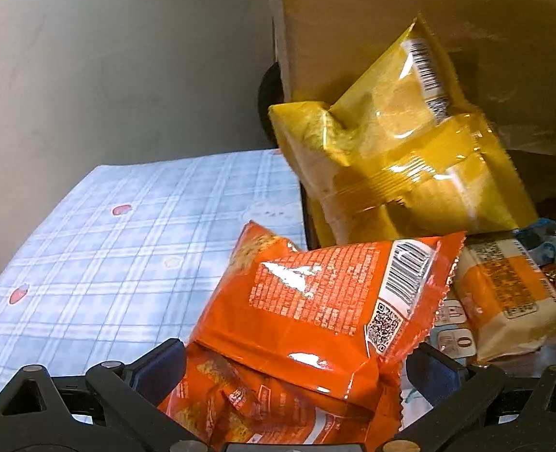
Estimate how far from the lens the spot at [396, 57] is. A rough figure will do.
16 cm
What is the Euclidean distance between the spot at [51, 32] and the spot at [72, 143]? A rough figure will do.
35 cm
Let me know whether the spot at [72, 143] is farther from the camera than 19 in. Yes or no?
Yes
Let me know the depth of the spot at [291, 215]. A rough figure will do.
35 cm
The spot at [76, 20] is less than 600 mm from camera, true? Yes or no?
No
